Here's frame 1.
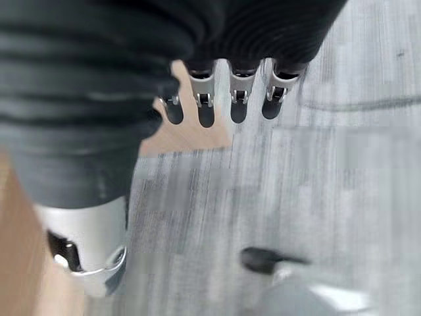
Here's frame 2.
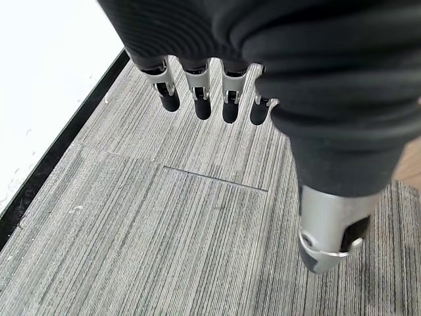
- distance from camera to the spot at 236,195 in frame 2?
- I'd estimate 0.395 metres.
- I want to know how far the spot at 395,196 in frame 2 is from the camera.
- Looks like 0.384 metres.
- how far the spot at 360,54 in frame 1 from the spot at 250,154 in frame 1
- I'd say 0.413 metres.
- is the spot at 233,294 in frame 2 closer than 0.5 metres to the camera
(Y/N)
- Y
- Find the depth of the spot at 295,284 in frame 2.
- Depth: 0.332 metres.
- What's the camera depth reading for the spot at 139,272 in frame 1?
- About 0.557 metres from the camera.
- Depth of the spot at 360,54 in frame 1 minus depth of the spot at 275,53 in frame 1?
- 0.508 metres farther.
